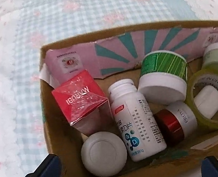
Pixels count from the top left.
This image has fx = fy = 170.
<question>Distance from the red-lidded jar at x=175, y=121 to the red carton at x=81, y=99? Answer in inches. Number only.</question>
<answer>4.7</answer>
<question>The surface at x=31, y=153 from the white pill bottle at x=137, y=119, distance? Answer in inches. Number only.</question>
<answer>6.8</answer>
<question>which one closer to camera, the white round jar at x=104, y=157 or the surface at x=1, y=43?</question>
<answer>white round jar at x=104, y=157</answer>
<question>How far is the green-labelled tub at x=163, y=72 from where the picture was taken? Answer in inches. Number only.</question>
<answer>8.2</answer>
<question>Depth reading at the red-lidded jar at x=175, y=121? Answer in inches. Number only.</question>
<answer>7.7</answer>
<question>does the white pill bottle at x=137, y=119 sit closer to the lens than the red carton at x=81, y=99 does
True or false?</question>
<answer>false</answer>
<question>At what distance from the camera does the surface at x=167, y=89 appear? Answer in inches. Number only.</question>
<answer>8.0</answer>
